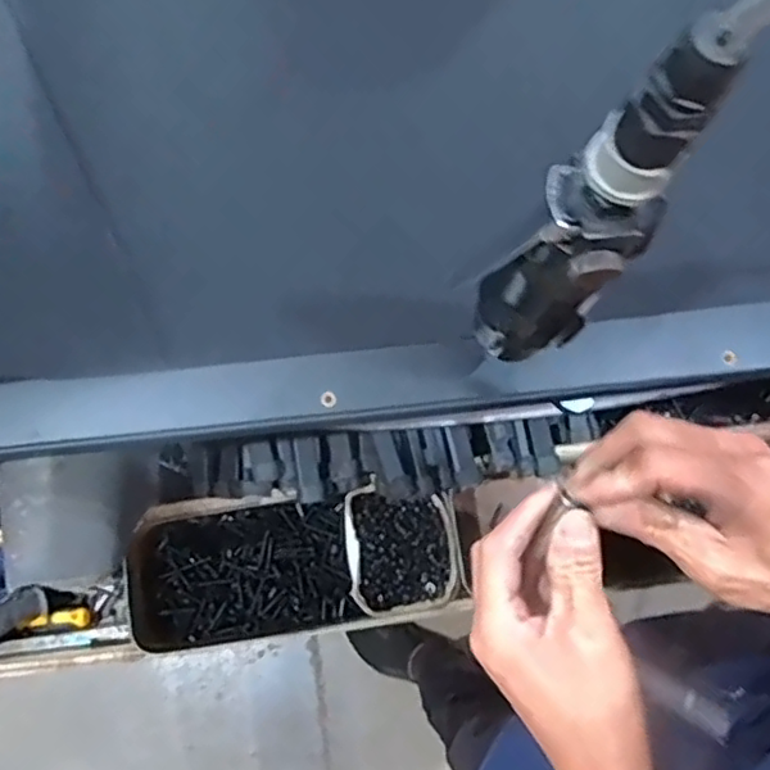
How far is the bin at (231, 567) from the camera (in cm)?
72.5
